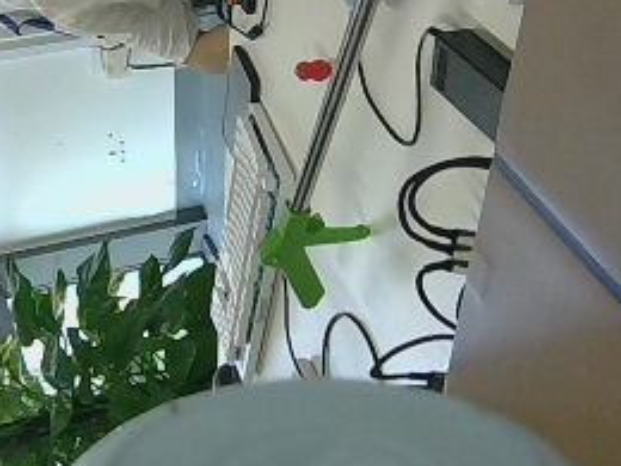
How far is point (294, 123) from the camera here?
124.2cm

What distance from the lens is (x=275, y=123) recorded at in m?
1.30

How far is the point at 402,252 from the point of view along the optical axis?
1053mm

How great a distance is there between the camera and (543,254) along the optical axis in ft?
2.29

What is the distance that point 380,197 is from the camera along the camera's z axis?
1.08 meters

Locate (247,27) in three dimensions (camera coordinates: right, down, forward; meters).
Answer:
(-0.076, -0.246, 1.320)

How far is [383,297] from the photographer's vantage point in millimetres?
1116

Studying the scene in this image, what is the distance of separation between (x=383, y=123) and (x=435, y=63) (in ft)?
0.56

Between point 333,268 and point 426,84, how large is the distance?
0.34 metres

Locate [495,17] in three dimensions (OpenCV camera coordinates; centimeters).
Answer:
(13.5, -15.8, 82.4)

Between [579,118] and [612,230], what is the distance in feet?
0.21

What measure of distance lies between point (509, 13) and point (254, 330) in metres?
0.78

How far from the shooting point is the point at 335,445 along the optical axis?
0.410 ft

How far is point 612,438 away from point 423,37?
1.248 feet

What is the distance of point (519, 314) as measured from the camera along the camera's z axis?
2.431 ft

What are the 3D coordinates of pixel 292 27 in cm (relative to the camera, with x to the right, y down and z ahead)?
(-1.9, -22.0, 118.5)

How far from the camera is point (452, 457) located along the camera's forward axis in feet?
0.40
